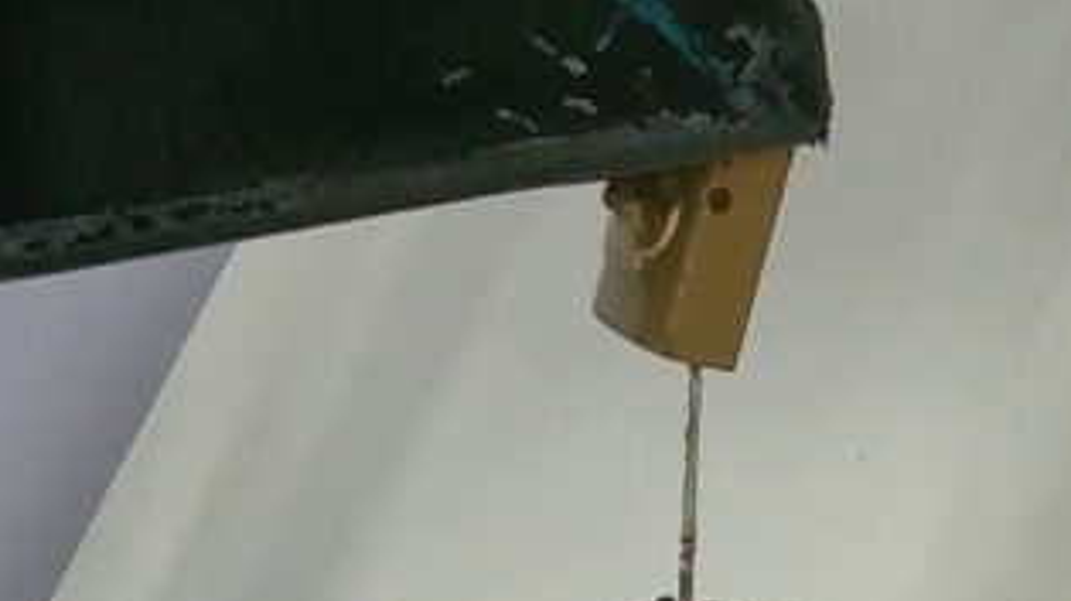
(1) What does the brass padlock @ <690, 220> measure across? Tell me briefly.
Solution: In reality, the brass padlock @ <690, 220> is 1.5 centimetres wide.
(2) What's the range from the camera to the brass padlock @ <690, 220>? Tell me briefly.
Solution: The brass padlock @ <690, 220> is at a depth of 13.9 centimetres.
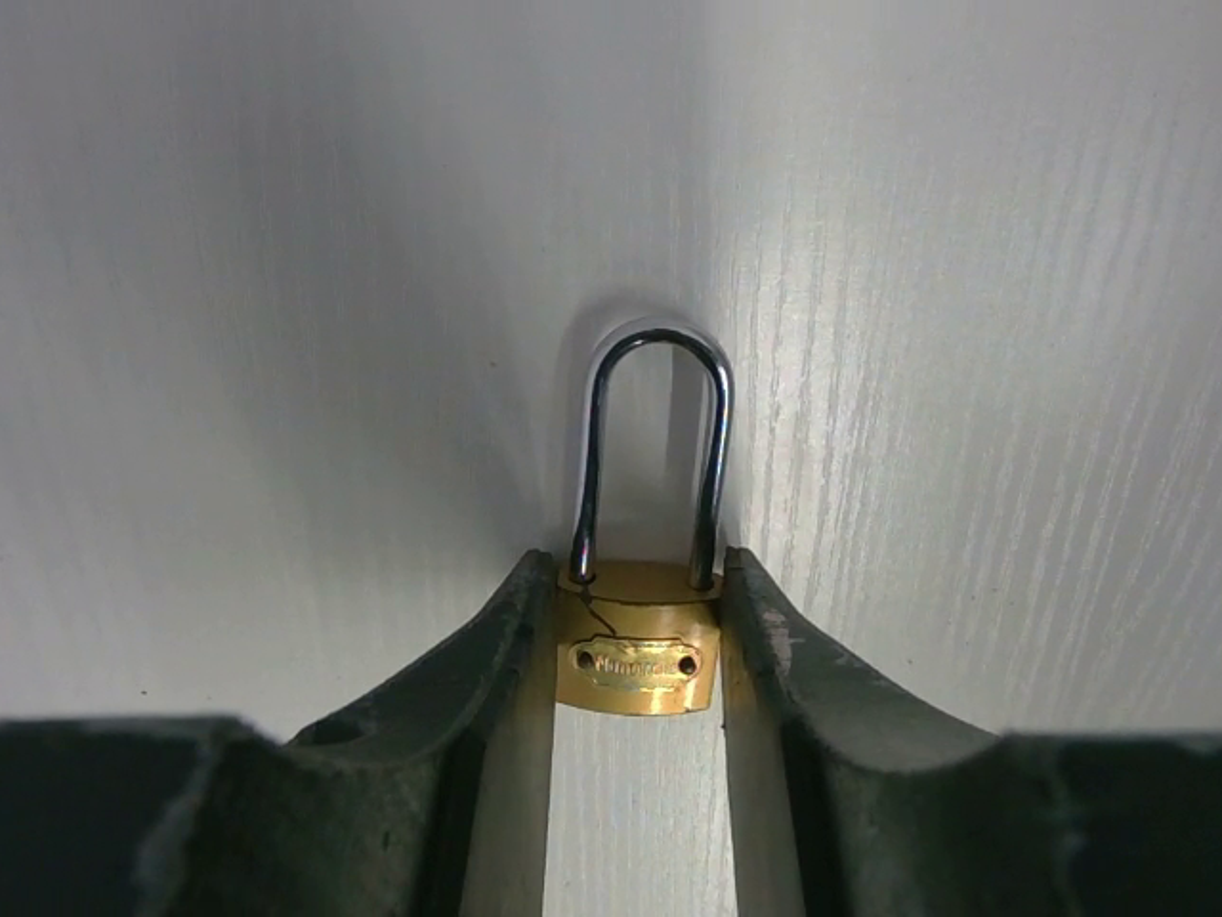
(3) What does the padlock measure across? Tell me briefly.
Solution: In reality, the padlock is 2.4 centimetres wide.
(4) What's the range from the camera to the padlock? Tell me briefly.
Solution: The padlock is at a depth of 11.0 centimetres.
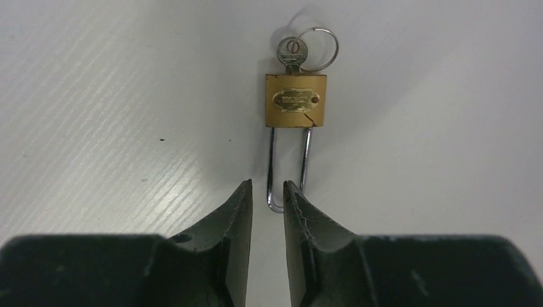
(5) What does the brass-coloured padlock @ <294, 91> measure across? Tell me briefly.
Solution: In reality, the brass-coloured padlock @ <294, 91> is 3.0 centimetres wide.
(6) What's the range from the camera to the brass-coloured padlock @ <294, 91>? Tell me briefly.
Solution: The brass-coloured padlock @ <294, 91> is at a depth of 13.4 centimetres.
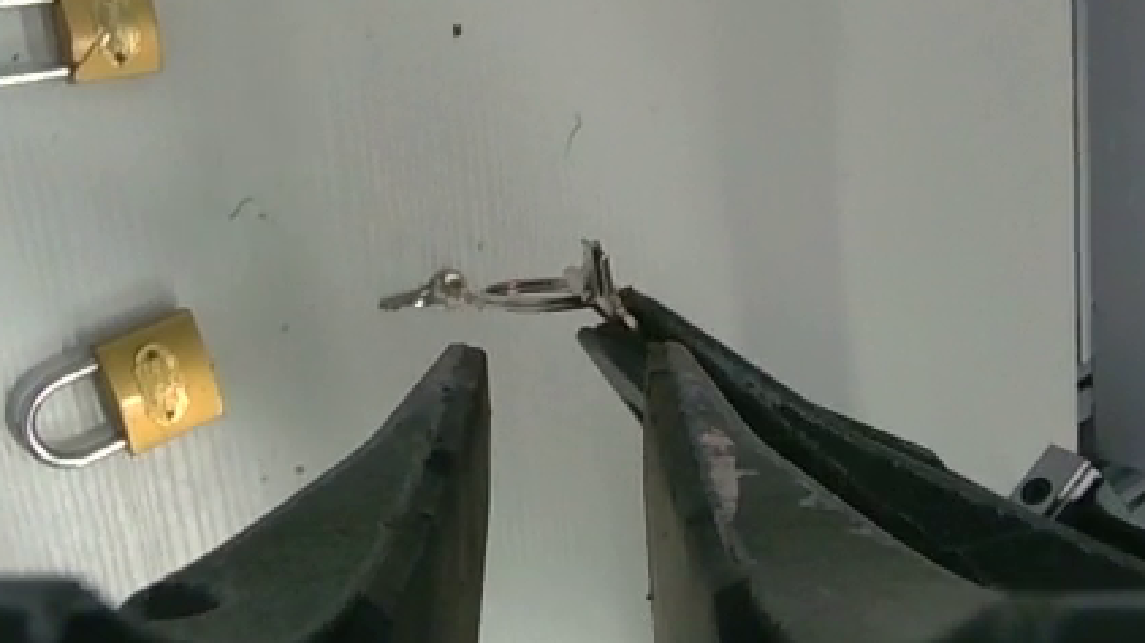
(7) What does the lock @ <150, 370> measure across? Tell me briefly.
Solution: In reality, the lock @ <150, 370> is 3.4 centimetres wide.
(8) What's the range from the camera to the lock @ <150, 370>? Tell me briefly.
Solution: The lock @ <150, 370> is at a depth of 35.6 centimetres.
